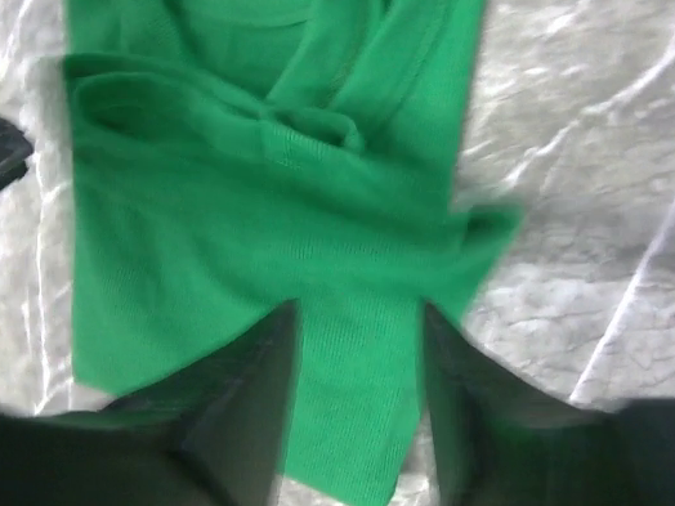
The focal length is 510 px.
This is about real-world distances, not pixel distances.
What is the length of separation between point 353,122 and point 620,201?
0.347 ft

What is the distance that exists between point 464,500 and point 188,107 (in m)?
0.192

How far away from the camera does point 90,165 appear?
0.794 ft

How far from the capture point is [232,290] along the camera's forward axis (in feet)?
0.769

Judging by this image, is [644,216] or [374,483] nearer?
[644,216]

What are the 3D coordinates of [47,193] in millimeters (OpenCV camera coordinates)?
(-159, -33, 288)

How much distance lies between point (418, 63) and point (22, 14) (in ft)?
0.677

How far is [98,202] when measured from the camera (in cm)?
24.9

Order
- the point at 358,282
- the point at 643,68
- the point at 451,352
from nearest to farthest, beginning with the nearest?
the point at 451,352 < the point at 643,68 < the point at 358,282

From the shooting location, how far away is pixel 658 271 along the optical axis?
185 millimetres

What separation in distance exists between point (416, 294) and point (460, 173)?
5.4 cm

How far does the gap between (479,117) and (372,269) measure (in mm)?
74

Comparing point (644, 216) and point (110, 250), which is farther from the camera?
point (110, 250)

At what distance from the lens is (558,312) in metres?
0.203

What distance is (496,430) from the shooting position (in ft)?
0.162

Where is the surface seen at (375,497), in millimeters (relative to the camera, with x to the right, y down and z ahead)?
(18, 113, 233)

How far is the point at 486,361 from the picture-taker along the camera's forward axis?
0.310 ft

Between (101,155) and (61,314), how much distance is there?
12.3 cm

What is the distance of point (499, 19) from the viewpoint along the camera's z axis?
0.183 m

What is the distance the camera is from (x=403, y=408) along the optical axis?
8.76 inches

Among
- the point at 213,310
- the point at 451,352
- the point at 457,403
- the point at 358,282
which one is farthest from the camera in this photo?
the point at 213,310

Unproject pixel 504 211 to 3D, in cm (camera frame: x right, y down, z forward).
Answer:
(6.7, -1.7, 20.0)
